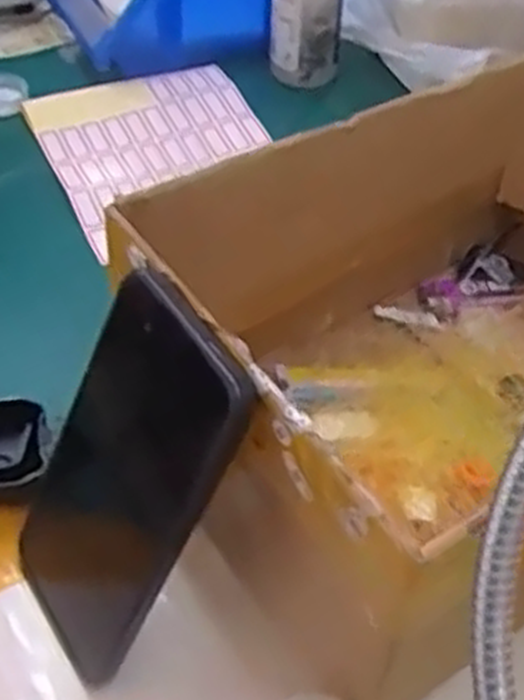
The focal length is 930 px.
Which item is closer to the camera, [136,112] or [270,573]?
[270,573]

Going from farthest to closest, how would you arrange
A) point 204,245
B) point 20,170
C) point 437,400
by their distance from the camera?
point 20,170
point 437,400
point 204,245

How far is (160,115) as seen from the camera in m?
0.672

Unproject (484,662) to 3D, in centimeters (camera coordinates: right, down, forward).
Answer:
(3.0, 4.2, 12.6)

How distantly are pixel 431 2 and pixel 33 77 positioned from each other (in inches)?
11.82

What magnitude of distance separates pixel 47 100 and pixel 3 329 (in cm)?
21.1

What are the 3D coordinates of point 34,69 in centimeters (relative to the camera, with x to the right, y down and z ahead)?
(-17.6, -21.8, 72.0)

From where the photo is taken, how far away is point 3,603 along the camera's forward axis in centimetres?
41.3

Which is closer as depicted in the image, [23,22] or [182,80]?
[182,80]

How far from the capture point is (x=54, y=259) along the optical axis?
0.564 meters

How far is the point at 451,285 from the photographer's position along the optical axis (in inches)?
21.15

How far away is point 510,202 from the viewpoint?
0.535 meters

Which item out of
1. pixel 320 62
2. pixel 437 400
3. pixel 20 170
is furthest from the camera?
pixel 320 62

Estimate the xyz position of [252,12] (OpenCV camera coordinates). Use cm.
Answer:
(-0.8, -27.2, 73.6)

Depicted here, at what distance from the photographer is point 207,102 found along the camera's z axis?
0.689 meters

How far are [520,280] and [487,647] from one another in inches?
17.19

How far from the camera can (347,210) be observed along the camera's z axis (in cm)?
45.4

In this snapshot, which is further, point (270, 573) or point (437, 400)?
point (437, 400)

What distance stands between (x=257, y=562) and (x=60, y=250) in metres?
0.247

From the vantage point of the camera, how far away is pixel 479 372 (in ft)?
1.626

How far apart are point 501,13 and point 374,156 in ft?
0.983

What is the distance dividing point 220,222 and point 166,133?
0.954 ft

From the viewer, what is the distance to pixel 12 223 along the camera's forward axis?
588mm
